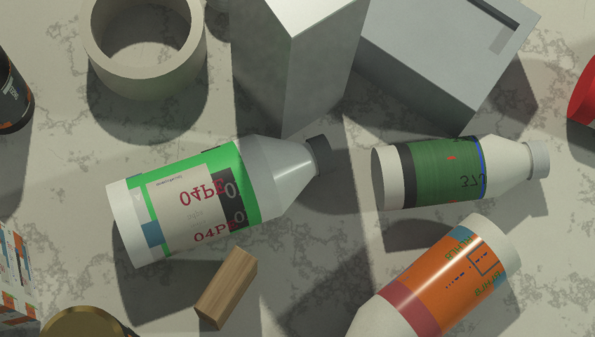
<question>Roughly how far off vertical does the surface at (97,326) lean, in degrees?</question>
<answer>90 degrees</answer>
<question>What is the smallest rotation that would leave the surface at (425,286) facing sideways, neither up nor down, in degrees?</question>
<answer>72 degrees</answer>
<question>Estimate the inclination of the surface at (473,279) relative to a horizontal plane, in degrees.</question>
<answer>23 degrees</answer>
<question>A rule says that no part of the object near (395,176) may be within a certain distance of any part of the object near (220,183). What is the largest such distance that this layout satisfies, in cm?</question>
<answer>3cm</answer>
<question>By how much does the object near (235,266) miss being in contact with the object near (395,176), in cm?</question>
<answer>10cm</answer>
